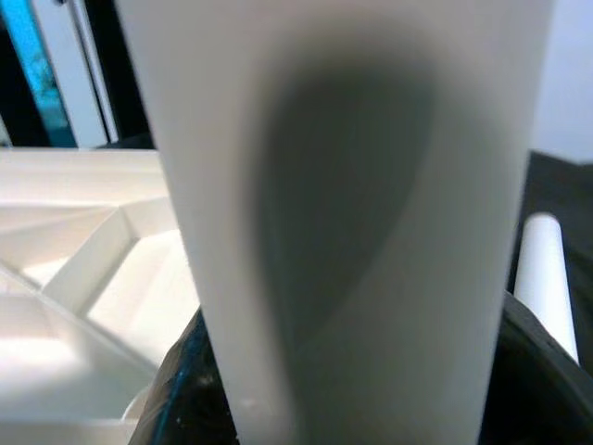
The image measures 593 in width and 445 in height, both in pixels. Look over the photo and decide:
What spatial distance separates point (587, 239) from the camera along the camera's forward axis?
11.85 inches

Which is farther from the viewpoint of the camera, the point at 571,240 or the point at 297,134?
the point at 571,240

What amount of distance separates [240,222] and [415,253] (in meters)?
0.024

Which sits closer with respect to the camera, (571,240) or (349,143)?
(349,143)

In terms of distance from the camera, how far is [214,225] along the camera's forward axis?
53 mm

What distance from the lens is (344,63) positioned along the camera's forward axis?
1.67 inches

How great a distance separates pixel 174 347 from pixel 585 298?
26.5 cm

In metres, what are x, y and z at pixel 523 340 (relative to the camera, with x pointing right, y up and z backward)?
(0.038, -0.021, -0.063)

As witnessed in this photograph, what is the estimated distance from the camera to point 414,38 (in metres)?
0.043

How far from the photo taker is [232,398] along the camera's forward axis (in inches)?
2.37

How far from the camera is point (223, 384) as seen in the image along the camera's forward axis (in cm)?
6.1

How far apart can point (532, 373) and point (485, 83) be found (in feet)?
0.151

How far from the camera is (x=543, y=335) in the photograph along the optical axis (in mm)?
64

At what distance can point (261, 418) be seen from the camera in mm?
58

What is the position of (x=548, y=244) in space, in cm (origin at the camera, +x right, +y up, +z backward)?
(18.6, -1.9, -27.5)

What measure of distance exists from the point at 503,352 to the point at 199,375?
51 millimetres

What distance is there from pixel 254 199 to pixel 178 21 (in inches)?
0.90

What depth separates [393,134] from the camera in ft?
0.150

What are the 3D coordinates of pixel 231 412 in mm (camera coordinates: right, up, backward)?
(-11, -32, -61)

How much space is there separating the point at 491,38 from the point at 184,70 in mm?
40

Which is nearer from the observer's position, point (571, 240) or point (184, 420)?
point (184, 420)
